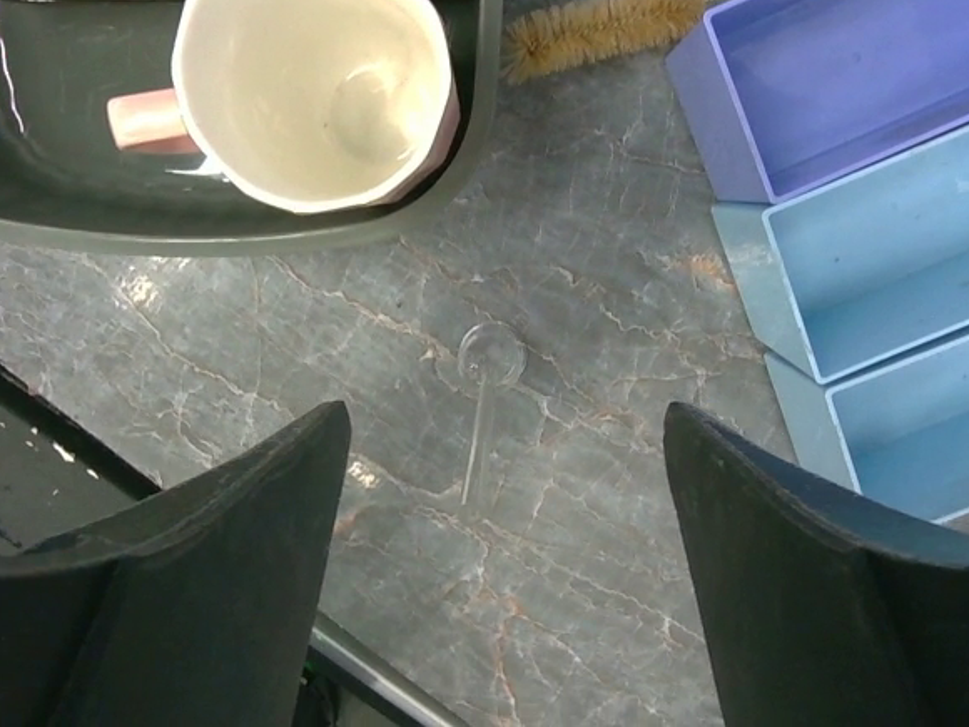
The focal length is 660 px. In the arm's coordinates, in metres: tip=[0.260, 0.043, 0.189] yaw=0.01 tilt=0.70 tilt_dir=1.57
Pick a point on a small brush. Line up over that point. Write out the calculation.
Small brush: at (634, 20)
Going straight down, the gripper lands at: (503, 309)
Error right in the image ≈ 0.057 m
Error up in the image ≈ 0.128 m
Image right, in the arm's axes = (cos(yaw), sin(yaw)) = (cos(0.01), sin(0.01)) = (1.000, 0.010)
Image up, in the arm's axes = (-sin(yaw), cos(yaw)) = (-0.010, 1.000)
Move = error right × image right + error up × image up = 0.057 × (1.000, 0.010) + 0.128 × (-0.010, 1.000) = (0.056, 0.129) m
New position = tip + move = (0.260, 0.043) + (0.056, 0.129) = (0.316, 0.172) m
Distance to move = √(0.056² + 0.129²) = 0.141 m
Lined up before moving (within 0.02 m)? 0.141 ≥ 0.02, so no
